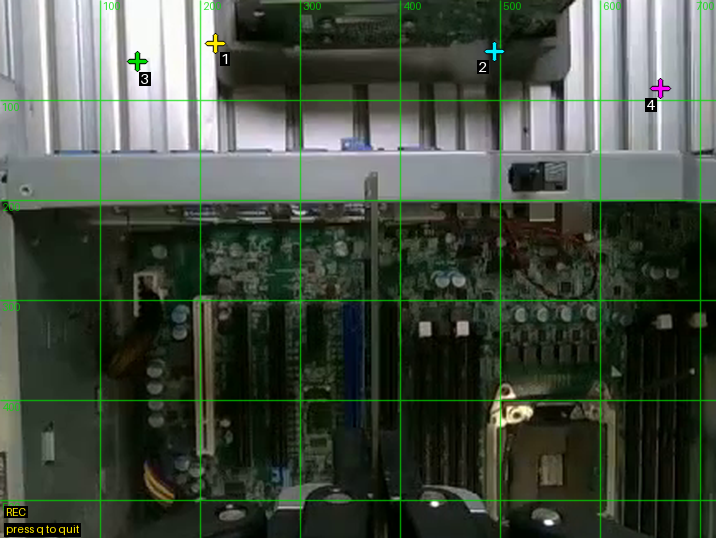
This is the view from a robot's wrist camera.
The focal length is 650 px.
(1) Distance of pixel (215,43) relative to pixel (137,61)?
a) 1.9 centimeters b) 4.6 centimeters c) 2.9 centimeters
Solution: b)
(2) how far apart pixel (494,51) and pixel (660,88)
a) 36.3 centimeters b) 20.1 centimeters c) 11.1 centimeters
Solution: c)
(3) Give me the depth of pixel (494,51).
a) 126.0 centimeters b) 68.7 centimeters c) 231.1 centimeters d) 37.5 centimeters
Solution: d)
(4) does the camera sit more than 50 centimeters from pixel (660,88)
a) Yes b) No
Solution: b)
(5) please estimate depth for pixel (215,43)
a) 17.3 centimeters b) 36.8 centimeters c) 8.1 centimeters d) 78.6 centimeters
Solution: b)
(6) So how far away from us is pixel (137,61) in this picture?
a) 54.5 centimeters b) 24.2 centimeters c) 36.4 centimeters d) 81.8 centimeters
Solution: c)
